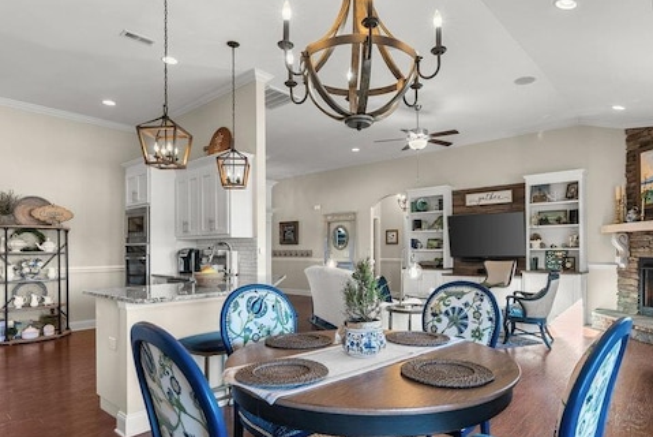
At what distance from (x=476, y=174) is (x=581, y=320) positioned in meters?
2.96

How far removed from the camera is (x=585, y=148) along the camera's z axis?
6458mm

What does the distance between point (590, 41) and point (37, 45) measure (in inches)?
192

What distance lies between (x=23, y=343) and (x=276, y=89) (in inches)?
169

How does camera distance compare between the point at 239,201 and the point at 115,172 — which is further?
the point at 115,172

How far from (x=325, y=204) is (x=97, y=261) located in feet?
17.3

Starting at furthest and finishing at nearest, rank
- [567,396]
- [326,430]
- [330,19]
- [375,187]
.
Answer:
[375,187], [330,19], [326,430], [567,396]

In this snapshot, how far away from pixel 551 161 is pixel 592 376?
21.5ft

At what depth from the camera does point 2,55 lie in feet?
14.8

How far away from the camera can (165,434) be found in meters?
1.26

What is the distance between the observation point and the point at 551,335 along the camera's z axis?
563cm

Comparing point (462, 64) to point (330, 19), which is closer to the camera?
point (330, 19)

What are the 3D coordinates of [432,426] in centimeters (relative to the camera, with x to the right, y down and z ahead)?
(32, 62, 127)

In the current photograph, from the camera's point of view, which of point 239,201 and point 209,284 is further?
point 239,201

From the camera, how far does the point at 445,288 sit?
2661 mm

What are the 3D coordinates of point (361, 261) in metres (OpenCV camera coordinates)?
(0.15, 0.18, 1.86)

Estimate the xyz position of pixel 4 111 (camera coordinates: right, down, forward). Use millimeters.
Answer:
(-4009, -1322, 5836)

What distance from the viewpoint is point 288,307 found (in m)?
2.67

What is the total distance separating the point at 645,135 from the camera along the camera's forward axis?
591cm

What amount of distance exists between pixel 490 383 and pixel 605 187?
241 inches

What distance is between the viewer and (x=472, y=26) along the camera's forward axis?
3729 mm

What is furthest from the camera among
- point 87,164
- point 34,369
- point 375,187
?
point 375,187

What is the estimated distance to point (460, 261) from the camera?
7850 mm
